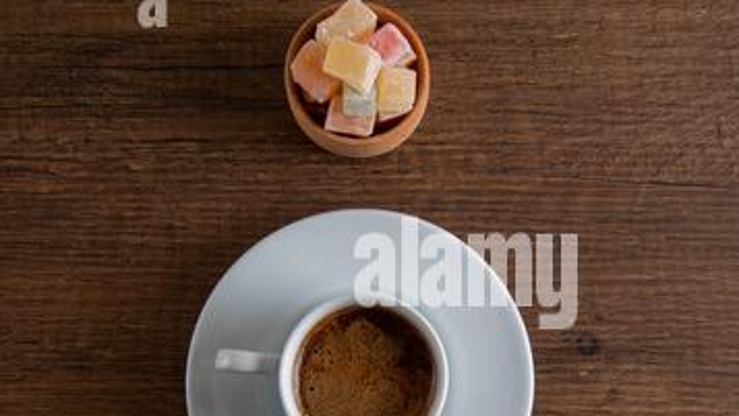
### Kindly provide the distance between the small wooden bowl seen at (388,129) and the coffee cup handle seen at (245,361). Measure in inches.
Approx. 3.8 inches.

### Please report the distance between the lens and the point at (346,226). Measure in inches.
Approx. 23.9 inches.

### Less than 11 inches from the camera: is that where the coffee cup handle is? Yes or no?
No.

